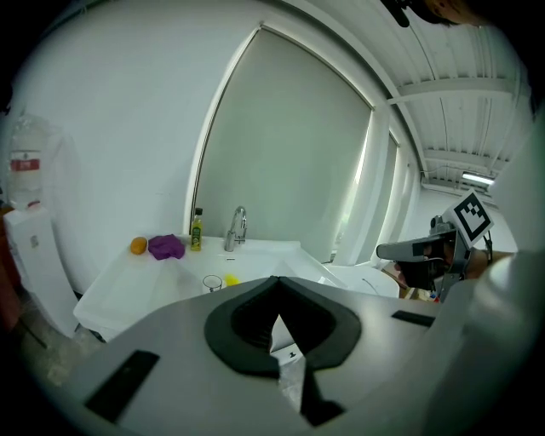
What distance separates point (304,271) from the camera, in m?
0.666 m
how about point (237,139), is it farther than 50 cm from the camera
yes
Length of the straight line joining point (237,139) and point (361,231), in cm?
150.4 cm
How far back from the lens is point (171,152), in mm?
462 mm
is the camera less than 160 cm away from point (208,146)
yes
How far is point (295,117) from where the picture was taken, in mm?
818 mm
